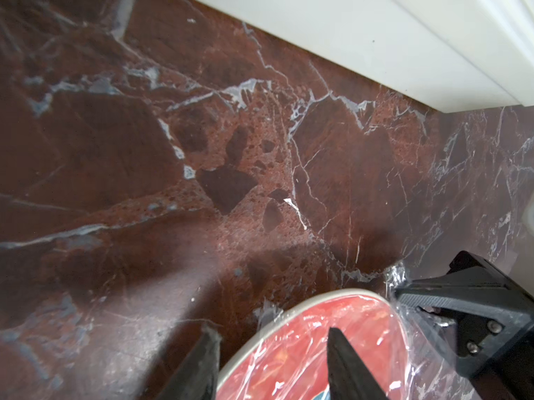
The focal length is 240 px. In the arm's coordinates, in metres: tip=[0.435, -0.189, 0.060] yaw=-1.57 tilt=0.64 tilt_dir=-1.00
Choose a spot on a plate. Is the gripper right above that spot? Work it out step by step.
Plate: pixel (366, 325)
Going straight down, the gripper lands at: (229, 292)
Offset right in the picture ~ 0.096 m
Offset up in the picture ~ -0.041 m
Picture right, in the arm's axes = (cos(yaw), sin(yaw)) = (cos(-1.57), sin(-1.57)) = (0.001, -1.000)
Picture up, in the arm's axes = (-sin(yaw), cos(yaw)) = (1.000, 0.001)
Move = offset right * picture right + offset up * picture up = 0.096 * (0.001, -1.000) + (-0.041) * (1.000, 0.001) = (-0.041, -0.096) m
New position = tip + move = (0.435, -0.189) + (-0.041, -0.096) = (0.394, -0.285) m
Length of the move = sqrt((-0.041)**2 + (-0.096)**2) = 0.104 m
Lined up (within 0.02 m)? 0.104 >= 0.02, so no
